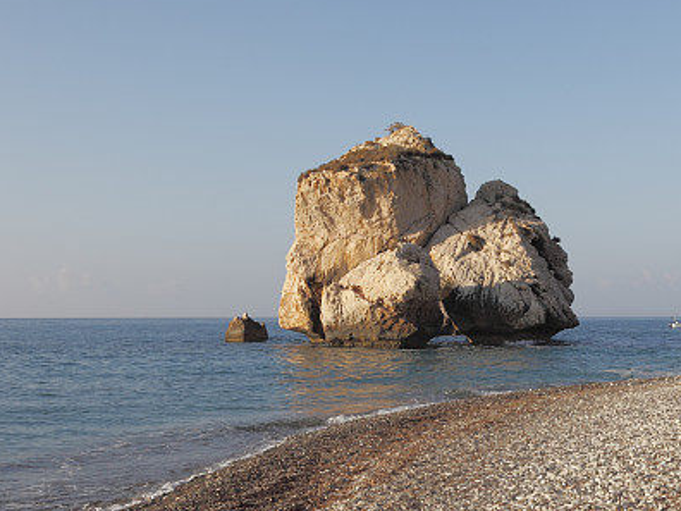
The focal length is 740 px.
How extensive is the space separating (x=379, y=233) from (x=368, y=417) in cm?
4244

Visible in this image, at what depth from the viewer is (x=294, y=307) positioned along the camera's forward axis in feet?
225

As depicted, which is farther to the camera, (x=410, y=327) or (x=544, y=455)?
(x=410, y=327)

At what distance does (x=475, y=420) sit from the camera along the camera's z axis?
20.7 m

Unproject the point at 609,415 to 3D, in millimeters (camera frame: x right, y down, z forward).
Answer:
(7087, 4217, 18686)

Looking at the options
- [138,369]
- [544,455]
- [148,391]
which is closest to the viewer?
[544,455]

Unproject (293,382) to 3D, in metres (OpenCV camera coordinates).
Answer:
(-2.10, 6.10, 36.24)

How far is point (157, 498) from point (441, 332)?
51.7 meters

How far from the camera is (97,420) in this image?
25.6 meters

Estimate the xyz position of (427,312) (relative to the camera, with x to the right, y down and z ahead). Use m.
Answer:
(7.25, 4.64, 60.14)

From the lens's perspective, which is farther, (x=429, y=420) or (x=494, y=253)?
(x=494, y=253)

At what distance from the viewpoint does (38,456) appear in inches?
777

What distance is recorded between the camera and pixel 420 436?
1894cm

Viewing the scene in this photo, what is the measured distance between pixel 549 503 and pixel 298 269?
58130 millimetres

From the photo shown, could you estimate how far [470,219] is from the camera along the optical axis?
6830 cm

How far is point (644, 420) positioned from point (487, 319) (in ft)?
153

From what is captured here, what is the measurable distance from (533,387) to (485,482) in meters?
19.4

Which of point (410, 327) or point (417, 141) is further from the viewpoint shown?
point (417, 141)

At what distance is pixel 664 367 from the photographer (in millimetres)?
40651

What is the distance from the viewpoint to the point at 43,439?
22190mm

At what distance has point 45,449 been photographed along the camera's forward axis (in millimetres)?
20643

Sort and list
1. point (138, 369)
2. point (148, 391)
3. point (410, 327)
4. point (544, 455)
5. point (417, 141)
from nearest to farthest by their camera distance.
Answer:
point (544, 455) < point (148, 391) < point (138, 369) < point (410, 327) < point (417, 141)

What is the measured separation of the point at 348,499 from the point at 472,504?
2506 mm
